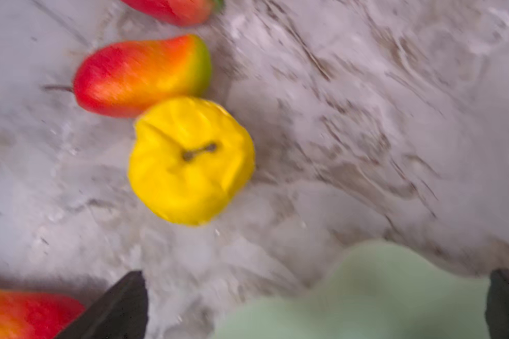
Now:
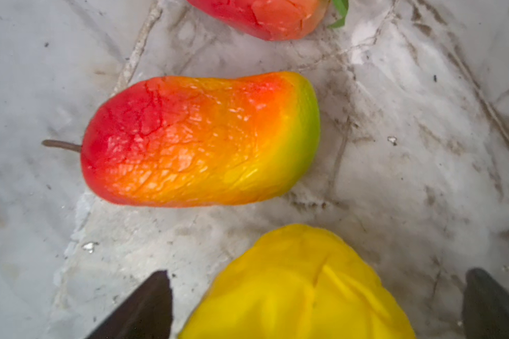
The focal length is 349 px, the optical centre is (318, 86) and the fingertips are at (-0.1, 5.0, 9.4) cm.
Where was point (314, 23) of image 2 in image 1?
[206, 13]
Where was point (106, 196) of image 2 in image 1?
[91, 103]
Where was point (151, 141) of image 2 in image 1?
[116, 70]
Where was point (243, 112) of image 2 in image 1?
[166, 53]
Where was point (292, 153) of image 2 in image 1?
[195, 71]
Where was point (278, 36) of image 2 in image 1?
[185, 21]
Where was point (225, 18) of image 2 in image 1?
[153, 12]
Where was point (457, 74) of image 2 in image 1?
[292, 39]
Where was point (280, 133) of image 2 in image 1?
[187, 61]
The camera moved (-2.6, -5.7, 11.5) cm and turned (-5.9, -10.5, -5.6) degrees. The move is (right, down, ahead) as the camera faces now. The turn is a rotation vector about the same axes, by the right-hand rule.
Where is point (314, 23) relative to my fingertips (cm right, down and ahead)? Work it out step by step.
In image 1: (206, 13)
Lens distortion: small
Without the rotation = (206, 13) rotated by (5.9, 10.5, 5.6) degrees = (280, -29)
Shift in y = -29 - 23 = -52 px
Pixels from centre = -29 - 86 = -115 px
Depth = (focal length · move down - pixels from centre · move ahead) / shift = (349 · (-5.7) - (-115) · 11.5) / (-52) = (-1989.3 - (-1322.5)) / (-52) = -666.8 / (-52) = 12.8 cm
Right of the camera = (x - centre x) · depth / focal length = (314 - 318) · 12.8 / 349 = -0.1 cm
Down from the camera = (y - centre y) · depth / focal length = (23 - 86) · 12.8 / 349 = -2.3 cm
From the fingertips = (right, down, depth) - fingertips = (-0.1, -2.3, 12.8) - (-0.1, 5.0, 9.4) = (0.0, -7.3, 3.4) cm
Would the fingertips close on that exact spot? no
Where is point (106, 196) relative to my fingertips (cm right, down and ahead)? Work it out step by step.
In image 1: (91, 103)
Lens distortion: small
Without the rotation = (91, 103) rotated by (5.9, 10.5, 5.6) degrees = (174, 50)
Shift in y = 50 - 196 = -146 px
Pixels from centre = 50 - 86 = -36 px
Depth = (focal length · move down - pixels from centre · move ahead) / shift = (349 · (-5.7) - (-36) · 11.5) / (-146) = (-1989.3 - (-414)) / (-146) = -1575.3 / (-146) = 10.8 cm
Right of the camera ≈ -6.6 cm
Down from the camera ≈ 3.2 cm
From the fingertips = (right, down, depth) - fingertips = (-6.6, 3.2, 10.8) - (-0.1, 5.0, 9.4) = (-6.5, -1.8, 1.4) cm
Would the fingertips close on that exact spot? no
